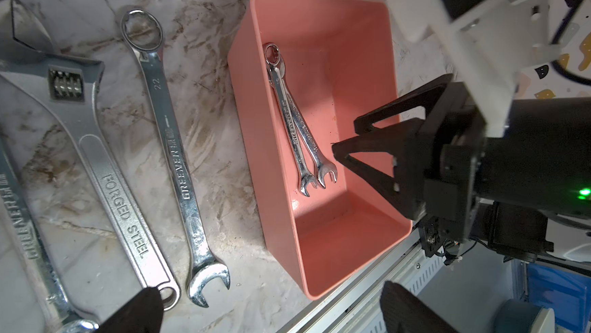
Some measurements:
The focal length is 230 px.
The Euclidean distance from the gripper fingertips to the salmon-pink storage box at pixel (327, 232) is 20.7 centimetres.
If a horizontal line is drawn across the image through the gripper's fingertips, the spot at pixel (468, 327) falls below it.
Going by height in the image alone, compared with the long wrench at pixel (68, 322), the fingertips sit higher.
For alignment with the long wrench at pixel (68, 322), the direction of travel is left.
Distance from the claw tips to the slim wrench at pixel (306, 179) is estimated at 19.1 centimetres.
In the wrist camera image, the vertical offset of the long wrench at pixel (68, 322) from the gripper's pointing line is 9.6 centimetres down.
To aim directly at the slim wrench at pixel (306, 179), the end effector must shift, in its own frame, down.
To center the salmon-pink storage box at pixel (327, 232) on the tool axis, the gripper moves 6.9 centimetres right and 11.3 centimetres down.
